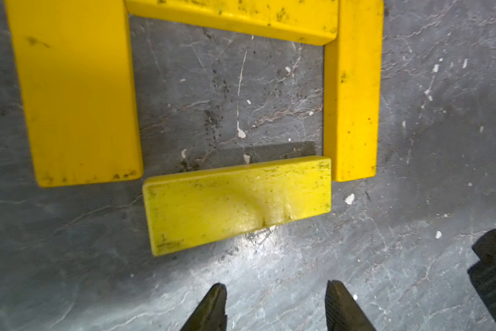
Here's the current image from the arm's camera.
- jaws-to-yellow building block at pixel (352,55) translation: right 0.039 m, up 0.083 m, forward 0.069 m
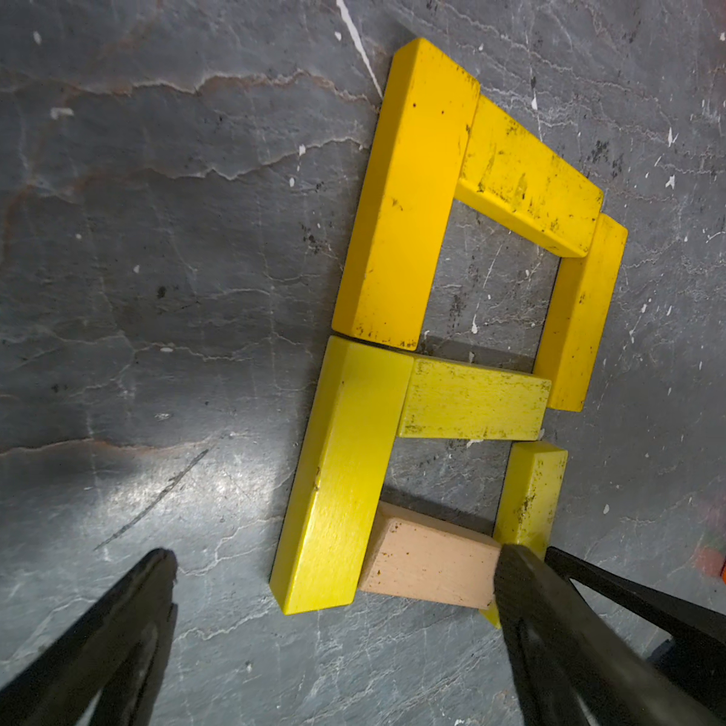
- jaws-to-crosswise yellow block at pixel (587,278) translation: right 0.120 m, up 0.028 m, forward 0.125 m
